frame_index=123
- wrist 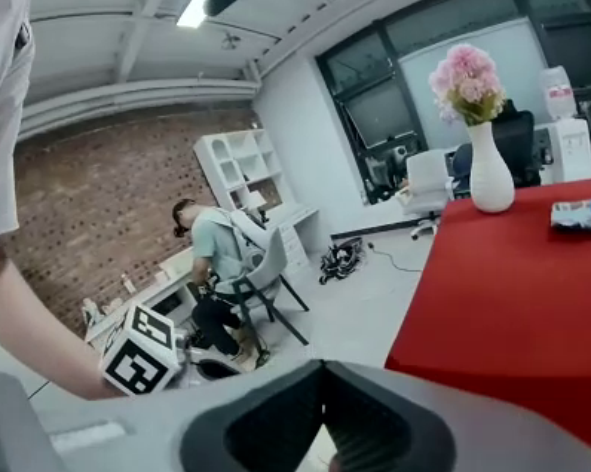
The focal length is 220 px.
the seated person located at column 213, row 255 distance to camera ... 1.4 m
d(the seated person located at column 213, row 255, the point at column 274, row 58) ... 2.9 m
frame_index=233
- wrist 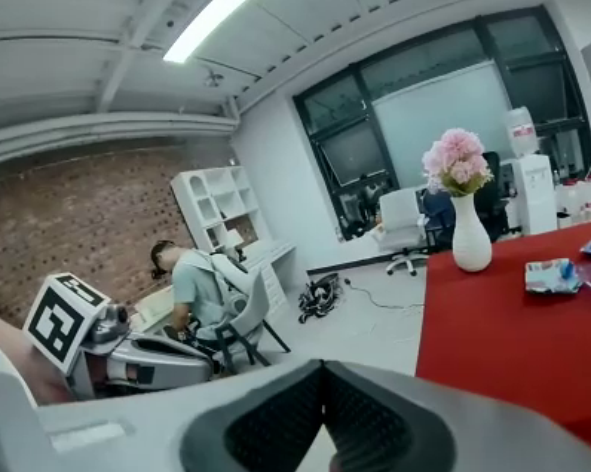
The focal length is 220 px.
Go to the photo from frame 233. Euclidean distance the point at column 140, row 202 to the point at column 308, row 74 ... 2.5 m
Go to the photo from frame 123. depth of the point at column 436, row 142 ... 2.3 m
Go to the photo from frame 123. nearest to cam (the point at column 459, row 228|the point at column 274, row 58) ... the point at column 459, row 228
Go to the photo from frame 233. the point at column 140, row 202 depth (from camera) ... 2.2 m
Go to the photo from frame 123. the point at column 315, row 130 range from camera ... 2.9 m
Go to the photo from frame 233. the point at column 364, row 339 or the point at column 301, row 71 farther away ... the point at column 301, row 71
